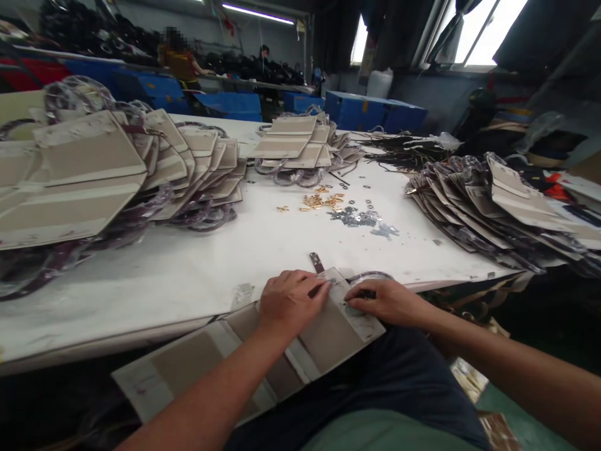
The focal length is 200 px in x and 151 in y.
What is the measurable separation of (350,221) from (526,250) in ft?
1.651

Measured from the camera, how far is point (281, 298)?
31.6 cm

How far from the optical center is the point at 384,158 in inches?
41.29

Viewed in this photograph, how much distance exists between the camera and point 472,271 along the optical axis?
40.1 centimetres

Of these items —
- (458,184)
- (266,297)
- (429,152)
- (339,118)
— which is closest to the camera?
(266,297)

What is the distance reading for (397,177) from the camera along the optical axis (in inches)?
33.58

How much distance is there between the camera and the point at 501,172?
549mm

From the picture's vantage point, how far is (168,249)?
1.605 ft

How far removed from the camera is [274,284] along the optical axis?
1.176ft

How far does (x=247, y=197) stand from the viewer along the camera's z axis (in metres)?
0.667

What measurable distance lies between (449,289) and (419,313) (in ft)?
4.155

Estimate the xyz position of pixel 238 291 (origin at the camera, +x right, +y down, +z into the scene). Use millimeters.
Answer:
(-106, 163, 398)

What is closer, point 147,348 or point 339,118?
point 147,348

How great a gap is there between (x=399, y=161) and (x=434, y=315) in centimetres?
107.1

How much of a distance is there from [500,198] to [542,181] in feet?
2.182

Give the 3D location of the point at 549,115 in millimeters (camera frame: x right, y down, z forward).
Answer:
(1475, -885, 884)

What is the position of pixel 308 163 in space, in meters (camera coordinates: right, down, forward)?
(0.035, -0.281, 0.681)

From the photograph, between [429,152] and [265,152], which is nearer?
[265,152]

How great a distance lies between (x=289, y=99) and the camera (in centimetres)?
376.1

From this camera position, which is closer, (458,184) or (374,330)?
(374,330)

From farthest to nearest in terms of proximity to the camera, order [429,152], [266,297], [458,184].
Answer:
[429,152], [458,184], [266,297]

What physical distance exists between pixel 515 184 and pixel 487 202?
0.186 meters

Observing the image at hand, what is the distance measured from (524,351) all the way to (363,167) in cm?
94.5
